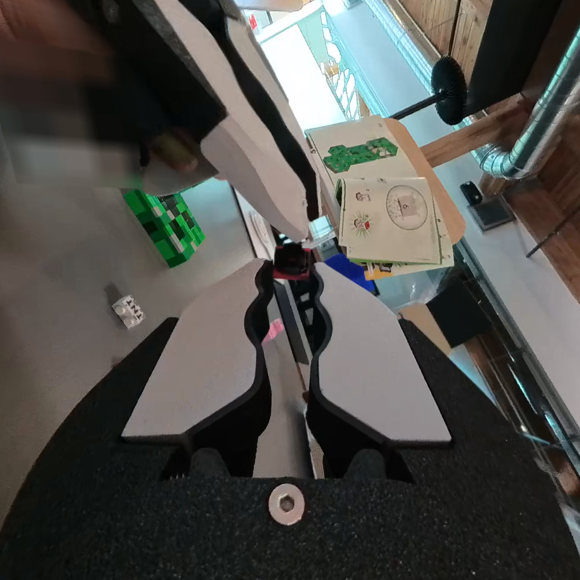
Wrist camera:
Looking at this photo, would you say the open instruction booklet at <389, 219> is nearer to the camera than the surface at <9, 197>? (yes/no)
No.
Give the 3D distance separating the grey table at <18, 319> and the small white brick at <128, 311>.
5.5 cm.
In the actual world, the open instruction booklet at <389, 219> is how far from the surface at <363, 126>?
26.9 cm.
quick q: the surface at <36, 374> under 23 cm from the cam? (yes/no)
Yes.
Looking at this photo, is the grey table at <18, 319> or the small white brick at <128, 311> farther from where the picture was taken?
The small white brick.
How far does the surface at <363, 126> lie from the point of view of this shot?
67.7 cm.
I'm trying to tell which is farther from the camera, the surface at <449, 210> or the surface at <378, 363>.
The surface at <449, 210>.
